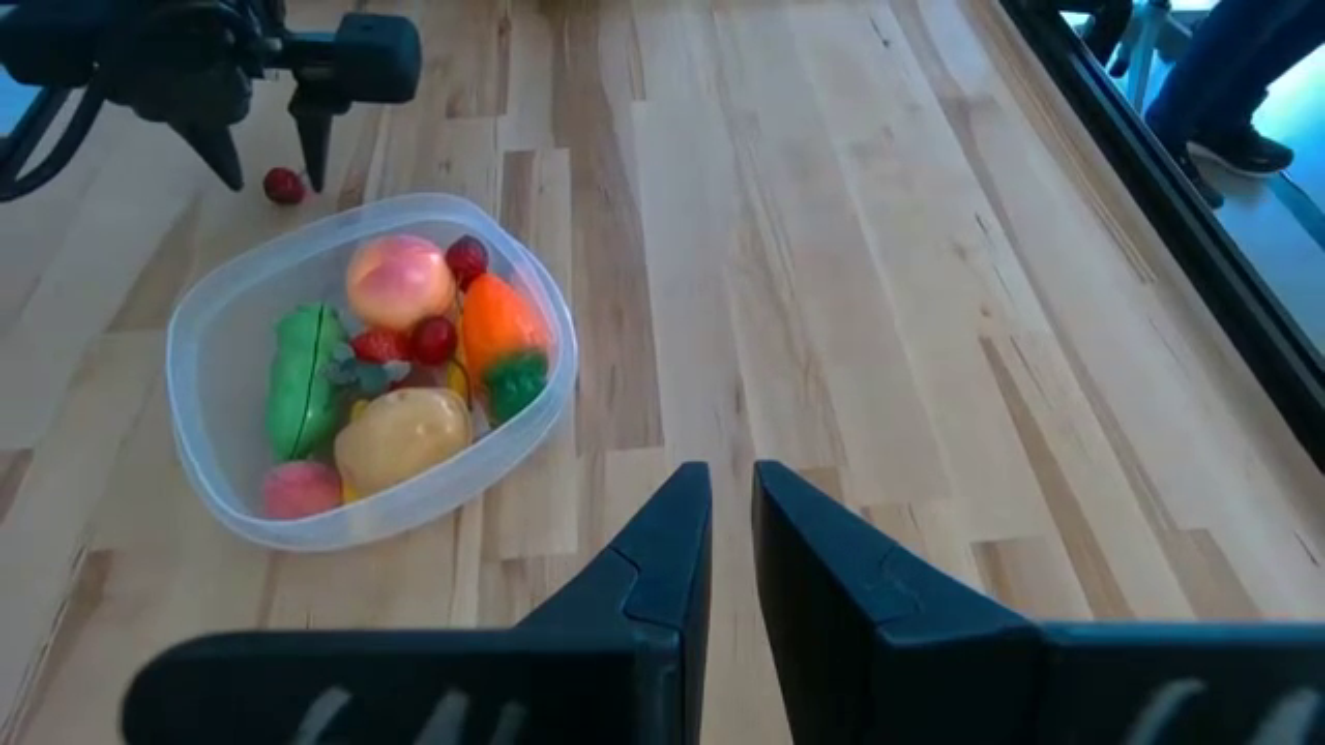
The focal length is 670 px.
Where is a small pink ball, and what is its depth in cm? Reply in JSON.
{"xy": [301, 485], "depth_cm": 28.6}
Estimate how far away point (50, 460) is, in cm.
32.3
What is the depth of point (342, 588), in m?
0.291
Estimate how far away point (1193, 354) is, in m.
0.367
